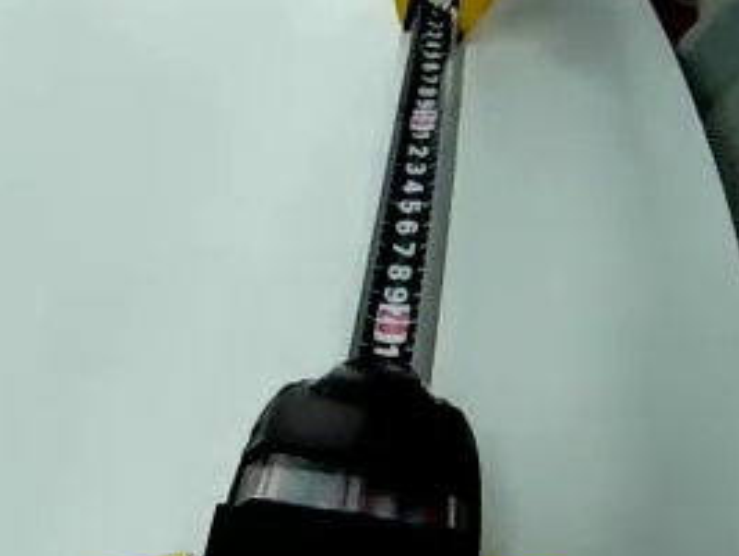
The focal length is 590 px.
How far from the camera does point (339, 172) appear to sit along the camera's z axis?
0.795 ft

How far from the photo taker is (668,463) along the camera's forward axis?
176 millimetres

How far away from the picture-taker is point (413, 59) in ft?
0.934

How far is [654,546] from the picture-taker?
0.160 meters

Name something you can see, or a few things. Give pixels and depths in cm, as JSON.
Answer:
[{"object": "case", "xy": [339, 551], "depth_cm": 8.0}]

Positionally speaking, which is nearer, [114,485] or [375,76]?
[114,485]

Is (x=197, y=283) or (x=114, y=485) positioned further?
(x=197, y=283)

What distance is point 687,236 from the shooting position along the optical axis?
0.231m

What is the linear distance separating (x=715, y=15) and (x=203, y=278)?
13.24 inches

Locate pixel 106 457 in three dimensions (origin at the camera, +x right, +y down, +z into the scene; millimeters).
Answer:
(-85, 58, 171)

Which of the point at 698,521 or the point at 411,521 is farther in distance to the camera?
the point at 698,521

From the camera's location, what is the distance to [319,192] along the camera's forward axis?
236 millimetres

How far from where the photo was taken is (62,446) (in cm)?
17.1

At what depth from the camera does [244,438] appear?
178 millimetres

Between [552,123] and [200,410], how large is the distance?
0.203 m

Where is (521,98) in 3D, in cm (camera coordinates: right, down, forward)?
(7.5, -8.9, 27.6)

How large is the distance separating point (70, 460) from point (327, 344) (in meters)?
0.096
